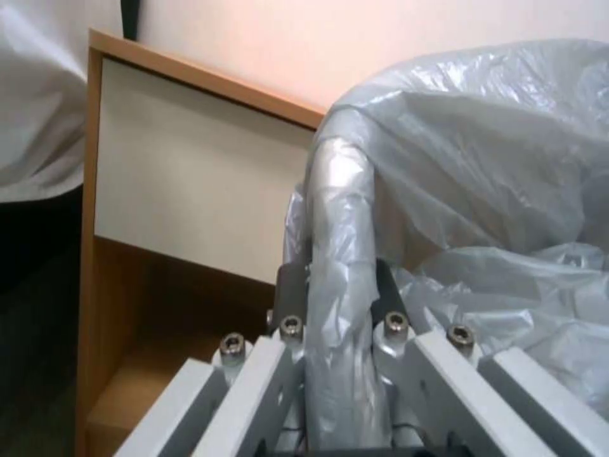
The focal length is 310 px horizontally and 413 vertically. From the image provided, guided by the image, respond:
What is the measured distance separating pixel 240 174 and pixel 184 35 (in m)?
0.376

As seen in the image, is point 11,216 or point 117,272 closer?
point 11,216

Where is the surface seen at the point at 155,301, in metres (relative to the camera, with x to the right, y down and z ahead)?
(-0.300, 0.103, 0.621)

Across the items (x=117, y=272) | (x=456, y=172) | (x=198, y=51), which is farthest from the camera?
(x=198, y=51)

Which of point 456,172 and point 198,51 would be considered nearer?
point 456,172

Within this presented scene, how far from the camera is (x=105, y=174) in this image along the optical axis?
35.1cm

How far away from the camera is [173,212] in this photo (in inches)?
14.58

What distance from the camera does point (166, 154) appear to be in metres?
0.353

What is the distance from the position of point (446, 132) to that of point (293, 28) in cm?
55.8

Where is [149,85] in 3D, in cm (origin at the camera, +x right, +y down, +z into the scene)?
(-16.8, -12.1, 33.2)

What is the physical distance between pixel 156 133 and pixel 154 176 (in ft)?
0.124

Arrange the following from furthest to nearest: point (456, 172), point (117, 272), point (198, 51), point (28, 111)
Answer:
point (198, 51), point (117, 272), point (28, 111), point (456, 172)

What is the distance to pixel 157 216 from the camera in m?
0.369

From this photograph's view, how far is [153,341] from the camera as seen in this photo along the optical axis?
1.797 feet

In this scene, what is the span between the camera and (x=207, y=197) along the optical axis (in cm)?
37.0

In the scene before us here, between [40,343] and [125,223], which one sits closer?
[125,223]

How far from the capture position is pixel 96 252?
37.5 centimetres

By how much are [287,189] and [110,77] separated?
0.212 m

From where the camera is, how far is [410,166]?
150mm

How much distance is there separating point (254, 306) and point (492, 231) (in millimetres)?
601

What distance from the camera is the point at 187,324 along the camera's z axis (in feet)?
2.010

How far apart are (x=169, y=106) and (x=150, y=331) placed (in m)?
0.355

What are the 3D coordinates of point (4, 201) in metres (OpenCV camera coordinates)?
(-0.320, -0.026, 0.324)
